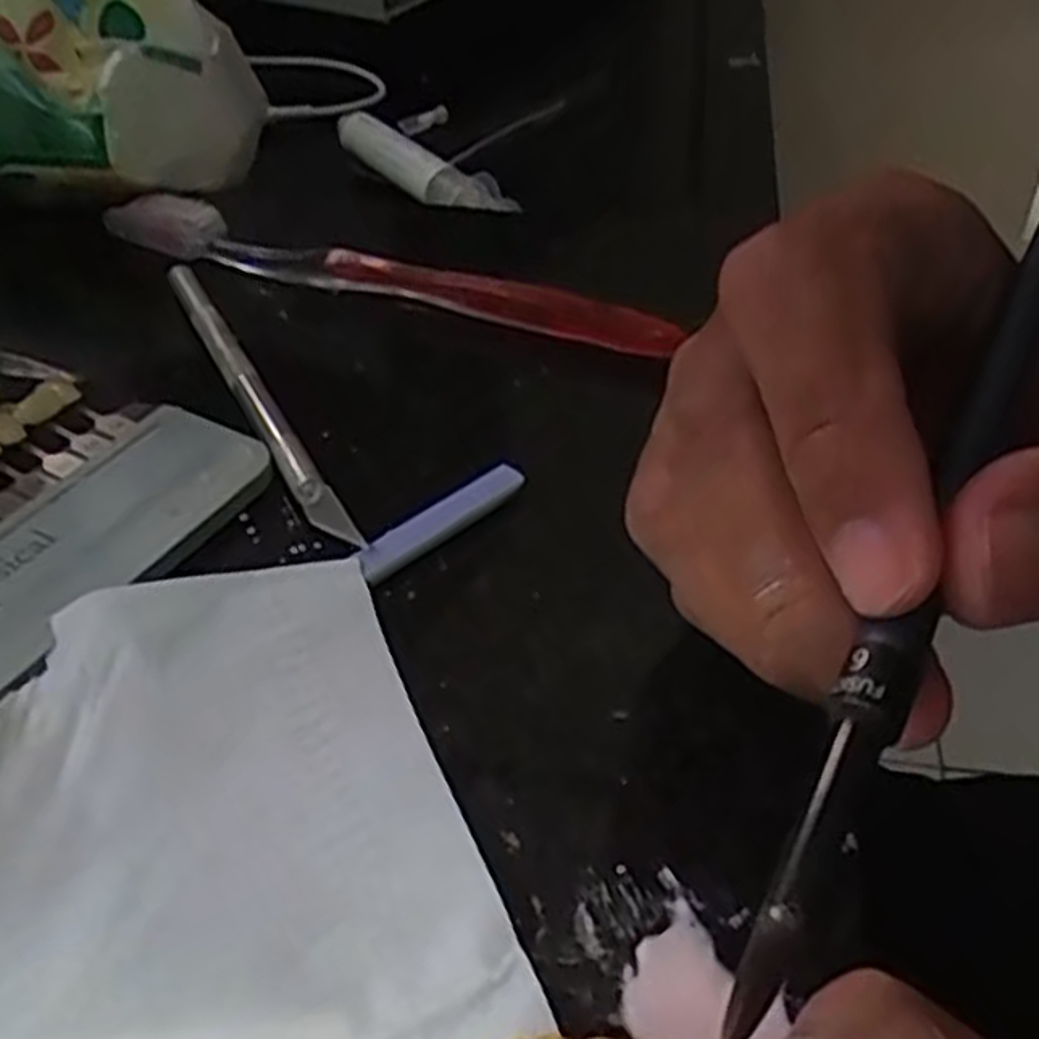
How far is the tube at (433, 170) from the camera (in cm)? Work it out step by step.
Opposite edges: (337, 121), (518, 213)
Actual size across the view ≈ 7.6 cm
Size in pixels = sqrt((518 - 337)^2 + (213 - 121)^2) = 203 px
Focal length ≈ 1080 px
Distance = focal length * actual size / size in pixels = 1080 * 7.6 / 203 = 40.4 cm
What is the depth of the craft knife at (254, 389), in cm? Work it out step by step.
Opposite edges: (172, 267), (351, 546)
Actual size across the view ≈ 8.4 cm
Size in pixels = sqrt((351 - 172)^2 + (546 - 267)^2) = 331 px
Distance = focal length * actual size / size in pixels = 1080 * 8.4 / 331 = 27.4 cm
